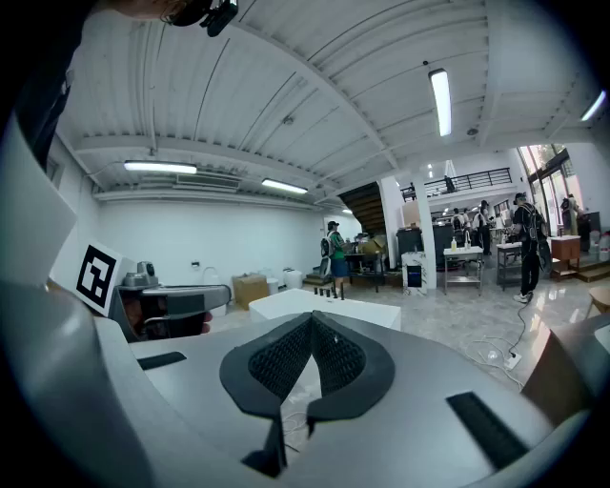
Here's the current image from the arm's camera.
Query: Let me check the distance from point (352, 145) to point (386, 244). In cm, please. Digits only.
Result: 254.7
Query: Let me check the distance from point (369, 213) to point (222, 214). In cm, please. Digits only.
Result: 448.7
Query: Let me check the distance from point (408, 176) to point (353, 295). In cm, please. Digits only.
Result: 664.7
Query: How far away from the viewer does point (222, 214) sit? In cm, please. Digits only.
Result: 324.8
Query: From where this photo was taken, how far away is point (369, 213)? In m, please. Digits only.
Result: 4.727
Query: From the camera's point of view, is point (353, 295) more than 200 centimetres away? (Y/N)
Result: Y.
